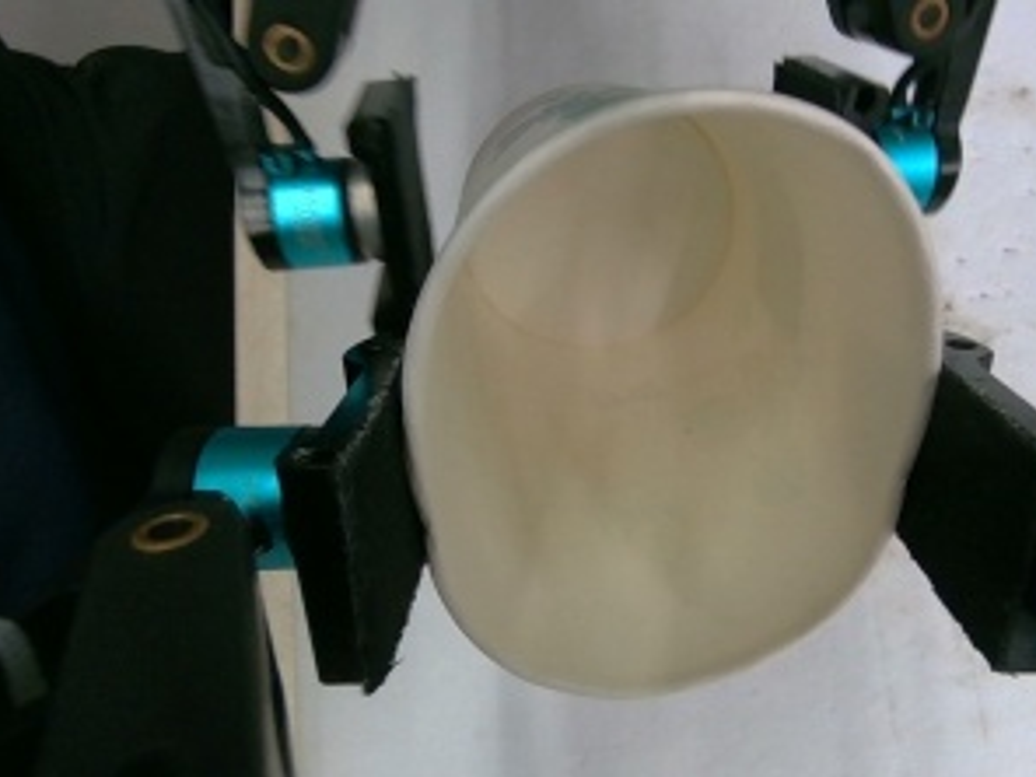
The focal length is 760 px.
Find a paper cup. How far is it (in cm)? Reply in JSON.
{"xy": [673, 358], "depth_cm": 14.5}
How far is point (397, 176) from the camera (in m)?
0.104
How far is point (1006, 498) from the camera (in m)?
0.081
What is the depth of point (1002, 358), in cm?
20.7
